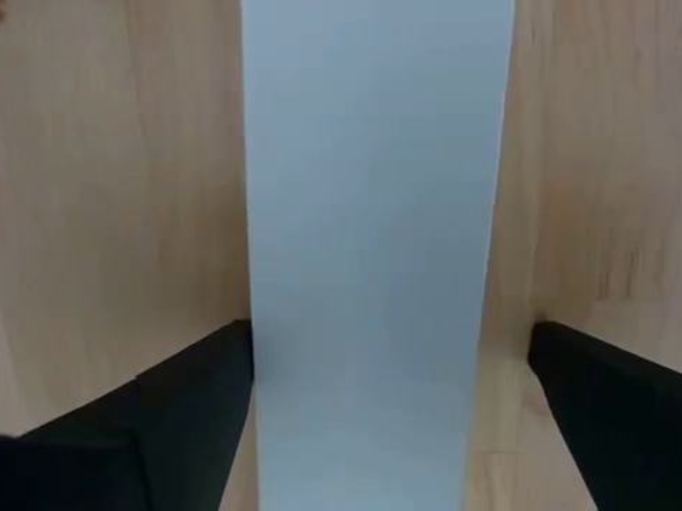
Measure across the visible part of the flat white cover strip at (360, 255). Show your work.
True size ≈ 4.4 cm
Opposite edges: (249, 255), (488, 255)
Apparent size = 488 − 249 = 239 px
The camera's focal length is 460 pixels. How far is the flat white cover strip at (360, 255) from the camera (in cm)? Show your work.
Distance = focal length × true size / apparent size = 460 × 4.4 / 239 = 8.5 cm
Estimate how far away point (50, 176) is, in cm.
9.8
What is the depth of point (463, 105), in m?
0.078
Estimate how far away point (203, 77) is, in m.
0.091
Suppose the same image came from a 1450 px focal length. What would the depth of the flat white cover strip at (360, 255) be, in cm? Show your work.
Distance = focal length × true size / apparent size = 1450 × 4.4 / 239 = 26.7 cm
